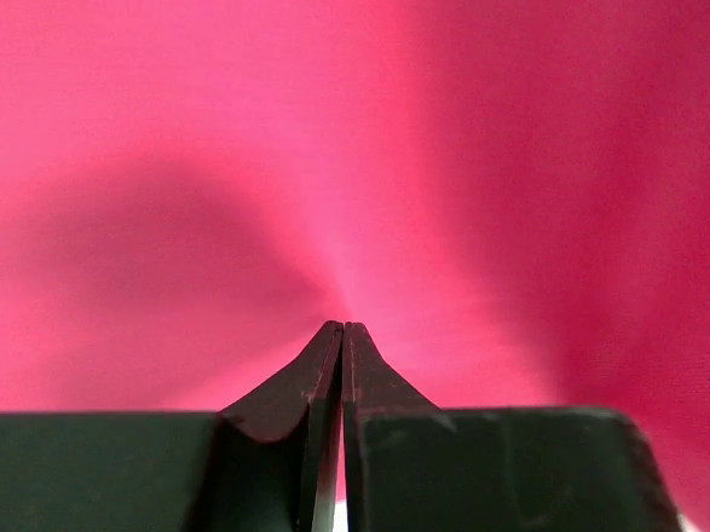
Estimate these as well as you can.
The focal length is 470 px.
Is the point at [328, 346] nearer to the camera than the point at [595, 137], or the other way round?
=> The point at [328, 346] is closer to the camera.
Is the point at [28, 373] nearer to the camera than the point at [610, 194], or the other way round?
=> The point at [28, 373] is closer to the camera.
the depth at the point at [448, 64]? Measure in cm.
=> Roughly 13.3 cm from the viewpoint.
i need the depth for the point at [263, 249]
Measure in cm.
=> Its depth is about 14.1 cm.
